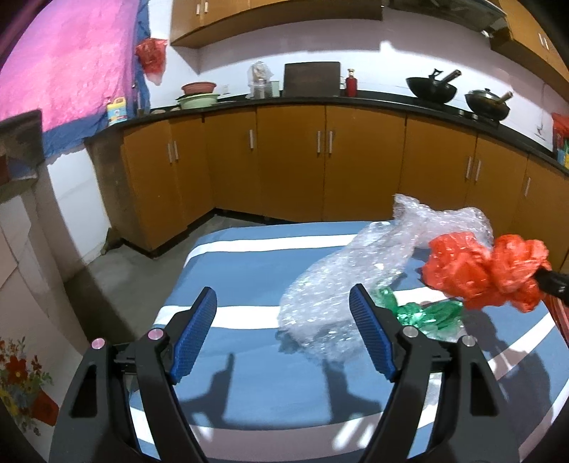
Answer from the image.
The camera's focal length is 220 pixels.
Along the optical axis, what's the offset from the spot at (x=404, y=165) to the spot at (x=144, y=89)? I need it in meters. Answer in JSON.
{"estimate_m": 0.225}
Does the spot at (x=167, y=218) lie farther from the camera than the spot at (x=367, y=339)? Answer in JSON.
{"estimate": true}
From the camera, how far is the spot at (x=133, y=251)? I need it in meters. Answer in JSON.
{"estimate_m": 1.204}
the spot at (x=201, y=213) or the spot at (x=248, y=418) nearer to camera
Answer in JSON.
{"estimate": "spot at (x=248, y=418)"}
